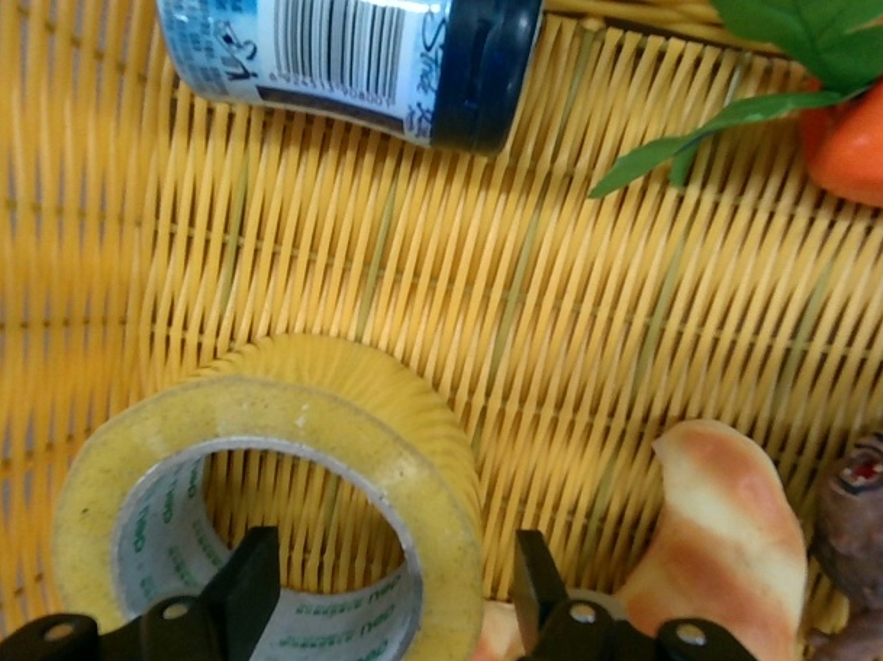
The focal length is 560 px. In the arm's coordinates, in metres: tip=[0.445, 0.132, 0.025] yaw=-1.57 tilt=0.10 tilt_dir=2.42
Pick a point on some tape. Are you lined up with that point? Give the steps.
Tape: pixel (441, 529)
Where the gripper would land: (409, 510)
Gap right in the image ~ 0.013 m
Gap up in the image ~ 0.022 m (measured in the arm's xy plane; from this camera angle, the point appears below the landing spot)
Image right, in the arm's axes = (cos(yaw), sin(yaw)) = (cos(-1.57), sin(-1.57)) = (0.001, -1.000)
Image up, in the arm's axes = (-sin(yaw), cos(yaw)) = (1.000, 0.001)
Move = gap right * image right + gap up * image up = 0.013 * (0.001, -1.000) + 0.022 * (1.000, 0.001) = (0.022, -0.013) m
Target = tip + move = (0.445, 0.132) + (0.022, -0.013) = (0.467, 0.119) m
Length of the move = sqrt(0.022**2 + (-0.013)**2) = 0.026 m
Lined up (within 0.02 m)? 0.026 >= 0.02, so no
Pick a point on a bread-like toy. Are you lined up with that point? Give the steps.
Bread-like toy: pixel (715, 538)
Where the gripper would land: (409, 510)
Gap right in the image ~ 0.089 m
Gap up in the image ~ 0.007 m (measured in the arm's xy plane; from this camera angle, the point appears below the landing spot)
Image right, in the arm's axes = (cos(yaw), sin(yaw)) = (cos(-1.57), sin(-1.57)) = (0.001, -1.000)
Image up, in the arm's axes = (-sin(yaw), cos(yaw)) = (1.000, 0.001)
Move = gap right * image right + gap up * image up = 0.089 * (0.001, -1.000) + 0.007 * (1.000, 0.001) = (0.007, -0.089) m
Target = tip + move = (0.445, 0.132) + (0.007, -0.089) = (0.452, 0.043) m
Length of the move = sqrt(0.007**2 + (-0.089)**2) = 0.089 m
Lined up (within 0.02 m)? 0.089 >= 0.02, so no
